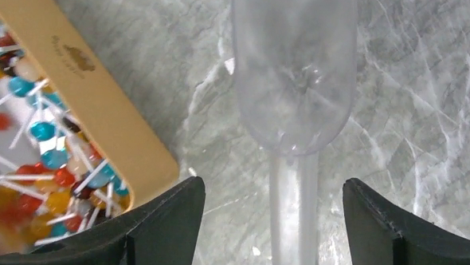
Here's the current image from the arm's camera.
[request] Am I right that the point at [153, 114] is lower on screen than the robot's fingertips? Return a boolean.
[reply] False
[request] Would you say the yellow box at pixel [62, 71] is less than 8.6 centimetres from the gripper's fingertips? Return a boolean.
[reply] False
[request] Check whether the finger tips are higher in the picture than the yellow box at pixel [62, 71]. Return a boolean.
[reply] False
